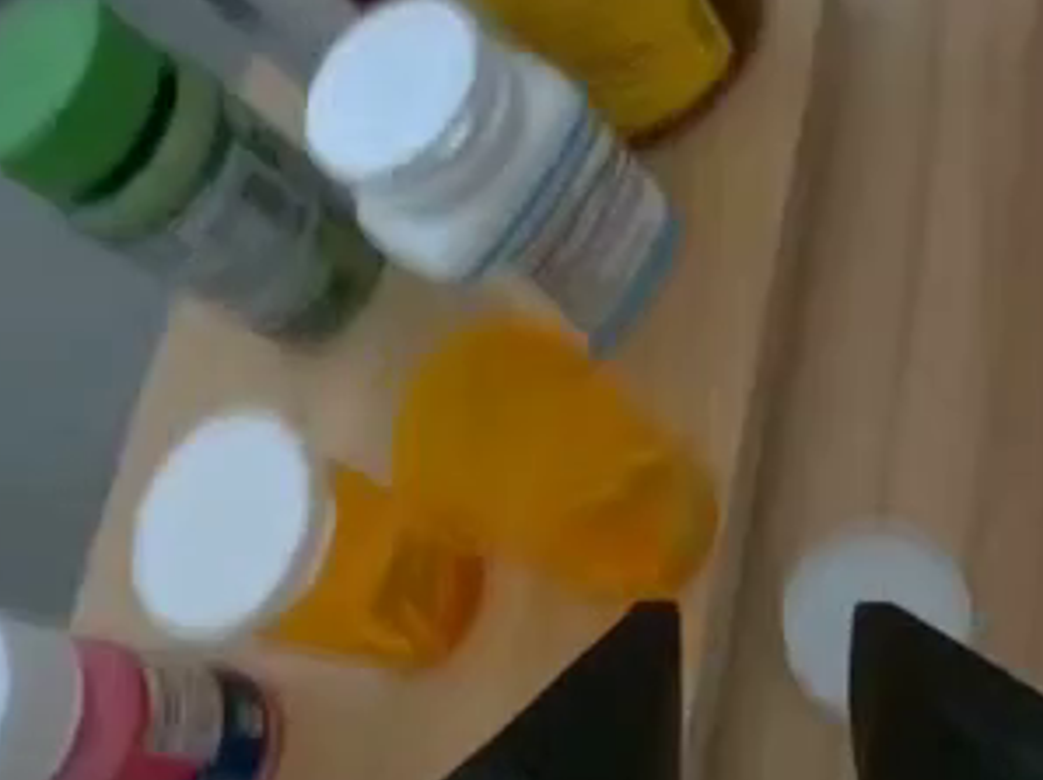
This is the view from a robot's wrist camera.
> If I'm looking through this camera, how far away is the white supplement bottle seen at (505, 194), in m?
0.221 meters.
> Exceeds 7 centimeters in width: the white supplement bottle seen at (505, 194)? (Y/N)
N.
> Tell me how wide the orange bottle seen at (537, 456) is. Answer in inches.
1.5 inches.
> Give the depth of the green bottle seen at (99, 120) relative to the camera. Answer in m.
0.239 meters.
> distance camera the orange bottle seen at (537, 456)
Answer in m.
0.203 meters.
